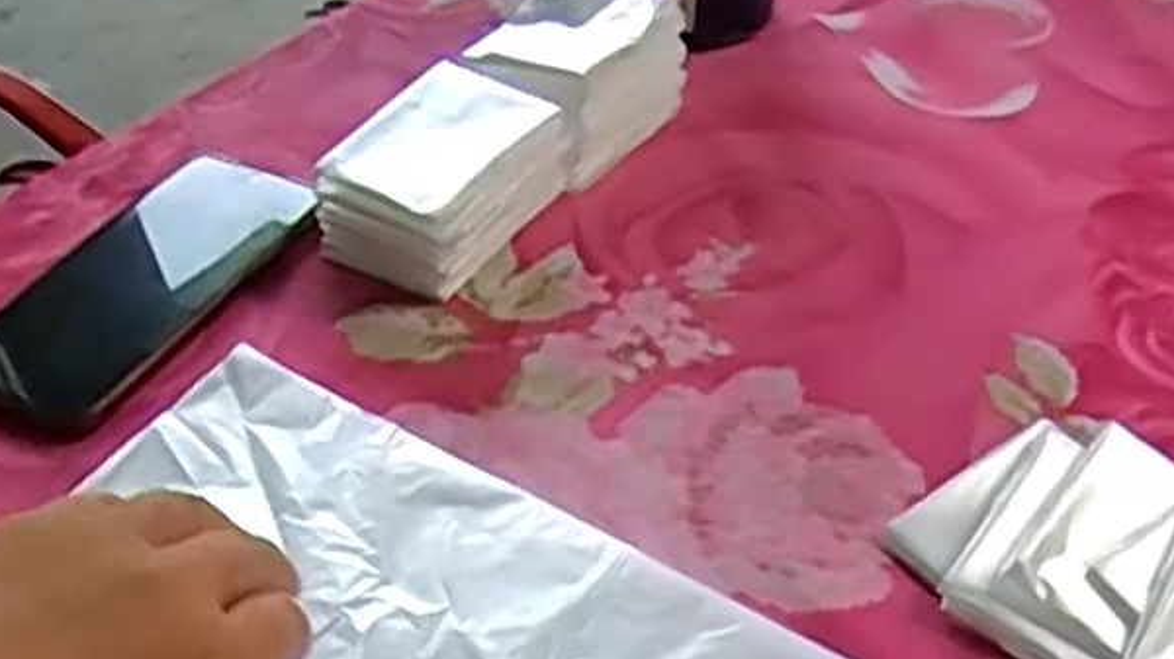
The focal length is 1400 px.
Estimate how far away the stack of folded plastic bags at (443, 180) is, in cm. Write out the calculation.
Edge pixels: (346, 267), (530, 94)
Real span ≈ 10.3 cm
Span in the image = √((530 - 346)² + (267 - 94)²) = 253 px
Distance from the camera = focal length · real span / span in the image = 1400 · 10.3 / 253 = 57.0 cm
